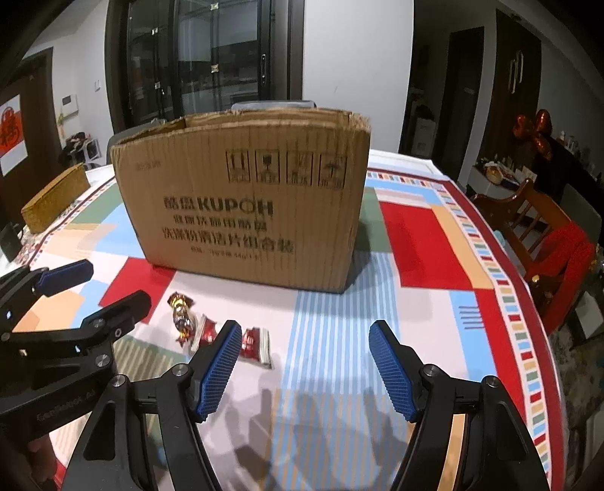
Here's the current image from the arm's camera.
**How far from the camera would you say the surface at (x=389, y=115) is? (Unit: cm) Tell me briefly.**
The range from the camera to the surface at (x=389, y=115) is 105.9 cm.

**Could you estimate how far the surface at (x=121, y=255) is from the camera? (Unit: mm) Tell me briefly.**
The depth of the surface at (x=121, y=255) is 255 mm.

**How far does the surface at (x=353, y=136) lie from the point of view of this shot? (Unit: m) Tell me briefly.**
The estimated depth of the surface at (x=353, y=136) from the camera is 0.121 m.

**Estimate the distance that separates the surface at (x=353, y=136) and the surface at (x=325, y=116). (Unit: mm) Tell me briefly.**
Measured point to point, the surface at (x=353, y=136) and the surface at (x=325, y=116) are 143 mm apart.

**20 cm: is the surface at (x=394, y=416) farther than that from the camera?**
Nope.

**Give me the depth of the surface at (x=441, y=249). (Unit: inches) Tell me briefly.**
From where the picture was taken, the surface at (x=441, y=249) is about 10.8 in away.

